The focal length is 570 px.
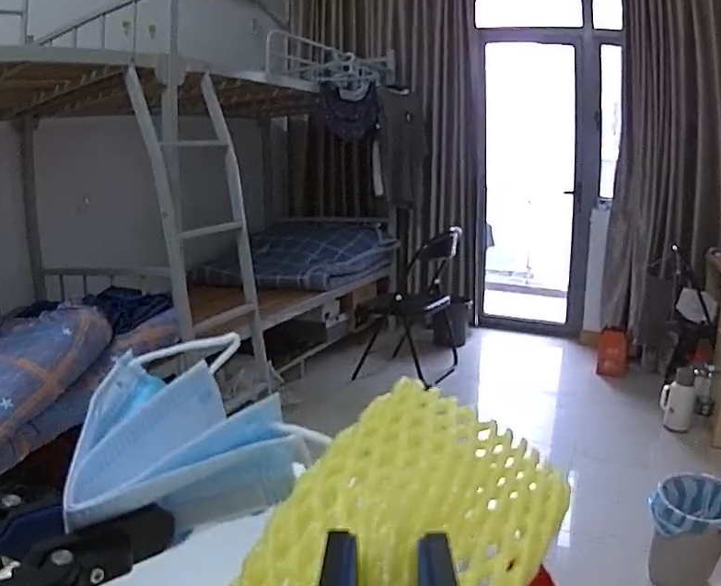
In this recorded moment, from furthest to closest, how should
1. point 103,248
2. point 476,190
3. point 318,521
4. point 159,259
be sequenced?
1. point 476,190
2. point 159,259
3. point 103,248
4. point 318,521

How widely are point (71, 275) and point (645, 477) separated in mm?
2481

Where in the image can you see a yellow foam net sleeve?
(413, 504)

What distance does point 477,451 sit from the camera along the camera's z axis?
0.147m

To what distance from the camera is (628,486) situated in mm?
1797

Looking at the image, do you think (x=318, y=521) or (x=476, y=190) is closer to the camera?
(x=318, y=521)

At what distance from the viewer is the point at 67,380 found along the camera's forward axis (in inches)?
53.63

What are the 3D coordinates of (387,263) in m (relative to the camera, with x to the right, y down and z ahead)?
(0.167, -0.191, 3.583)

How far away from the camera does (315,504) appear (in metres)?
0.128

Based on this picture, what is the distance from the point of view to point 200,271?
10.372 feet

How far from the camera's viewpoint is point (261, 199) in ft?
12.841

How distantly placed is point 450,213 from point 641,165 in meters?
1.254

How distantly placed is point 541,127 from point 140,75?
8.332ft

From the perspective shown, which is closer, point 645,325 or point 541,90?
point 645,325

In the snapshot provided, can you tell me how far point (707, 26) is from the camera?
2.627 meters

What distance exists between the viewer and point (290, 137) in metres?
4.000

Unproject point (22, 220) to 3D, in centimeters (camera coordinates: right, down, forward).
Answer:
(-154.3, -40.1, 226.3)

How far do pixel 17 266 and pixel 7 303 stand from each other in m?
0.172
